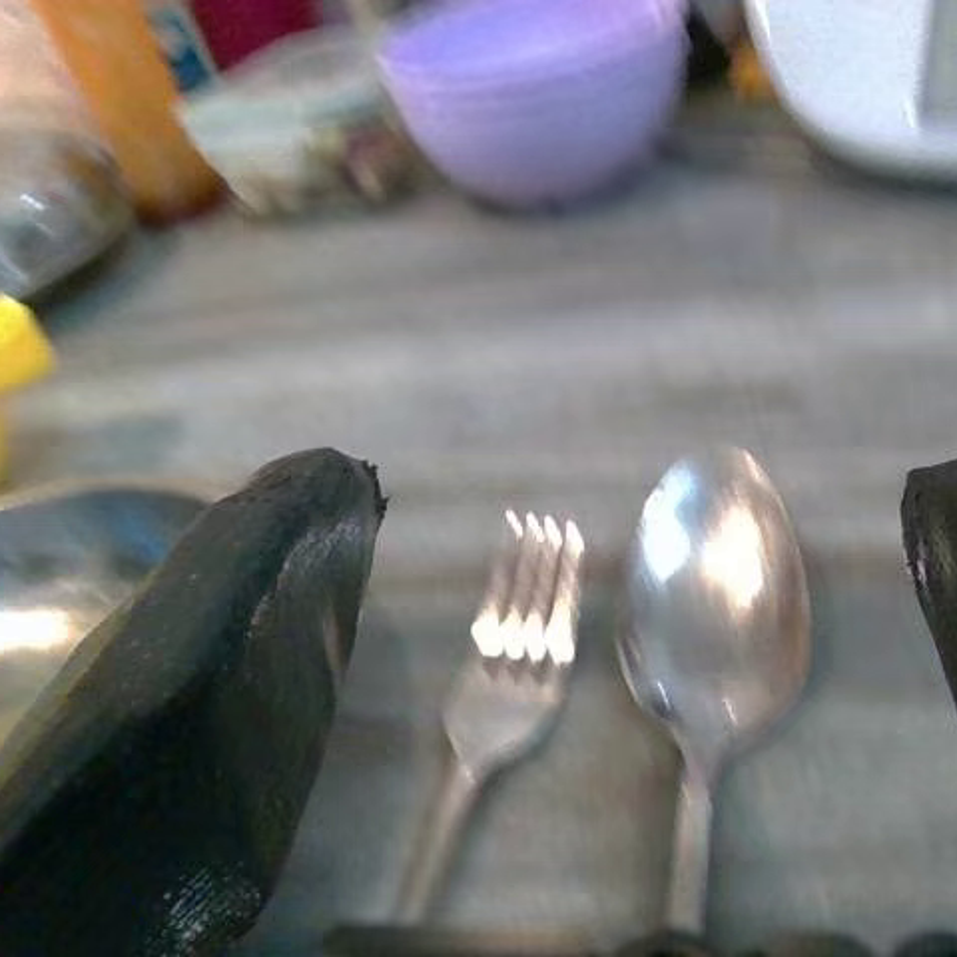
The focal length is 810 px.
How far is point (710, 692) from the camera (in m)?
0.159
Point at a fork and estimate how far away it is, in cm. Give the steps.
Pixel: (509, 688)
Edge pixels: (445, 709), (540, 739)
Size in the image = √((540 − 445)² + (739 − 709)²) = 100 px
Actual size ≈ 2.1 cm
Distance = focal length × actual size ÷ size in the image = 810 × 2.1 ÷ 100 = 17.0 cm
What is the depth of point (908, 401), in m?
0.235
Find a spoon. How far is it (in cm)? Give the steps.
Pixel: (712, 648)
Edge pixels: (633, 694), (802, 686)
Size in the image = √((802 − 633)² + (694 − 686)²) = 169 px
Actual size ≈ 3.4 cm
Distance = focal length × actual size ÷ size in the image = 810 × 3.4 ÷ 169 = 16.3 cm
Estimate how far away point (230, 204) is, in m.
0.444
